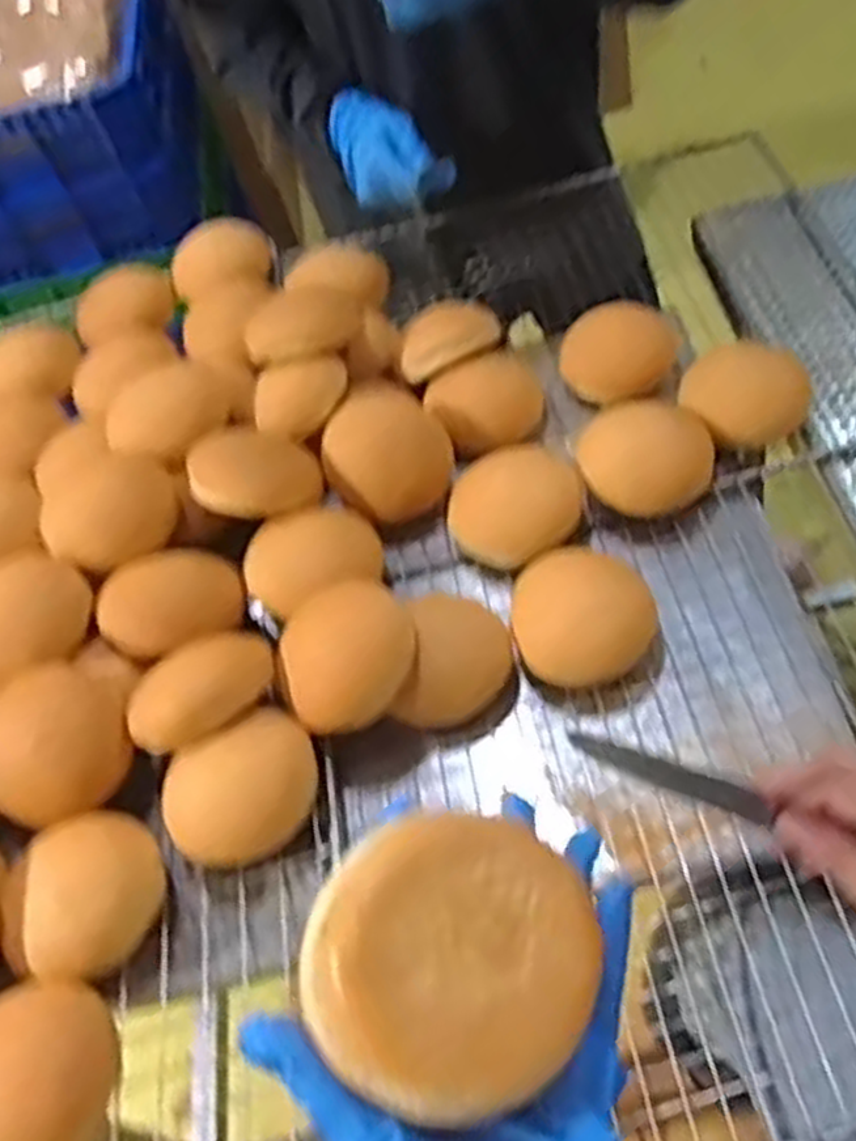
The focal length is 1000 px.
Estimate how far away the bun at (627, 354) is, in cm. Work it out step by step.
Opposite edges: (558, 354), (679, 354)
Actual size ≈ 10.7 cm
Size in the image = 679 - 558 = 121 px
Distance from the camera = focal length · actual size / size in the image = 1000 · 10.7 / 121 = 88.4 cm
